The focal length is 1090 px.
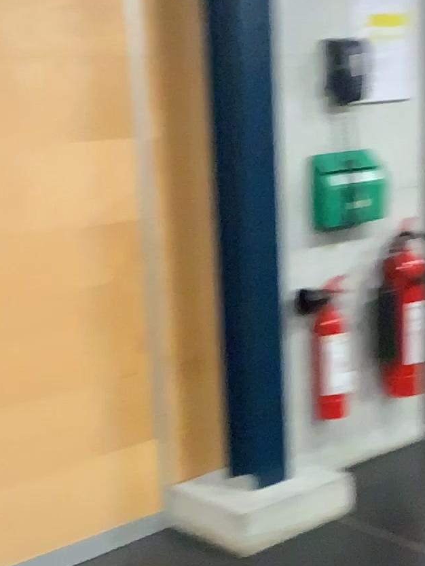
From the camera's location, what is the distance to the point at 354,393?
13.6 ft

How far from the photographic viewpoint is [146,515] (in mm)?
3652

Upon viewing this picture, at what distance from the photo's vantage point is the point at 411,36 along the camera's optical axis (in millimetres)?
4161

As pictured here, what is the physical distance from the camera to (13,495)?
130 inches

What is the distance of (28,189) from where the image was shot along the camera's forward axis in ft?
10.6

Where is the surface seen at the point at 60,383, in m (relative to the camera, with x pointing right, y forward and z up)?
(-0.47, 3.37, -0.31)

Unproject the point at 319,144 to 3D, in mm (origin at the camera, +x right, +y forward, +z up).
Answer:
(379, 3875, 489)

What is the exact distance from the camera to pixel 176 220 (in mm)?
3468

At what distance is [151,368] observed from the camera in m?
3.56

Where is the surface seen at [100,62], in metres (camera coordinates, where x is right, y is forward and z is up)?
(-0.34, 3.39, 0.67)

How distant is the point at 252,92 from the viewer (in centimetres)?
360

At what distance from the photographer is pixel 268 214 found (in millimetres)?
3681
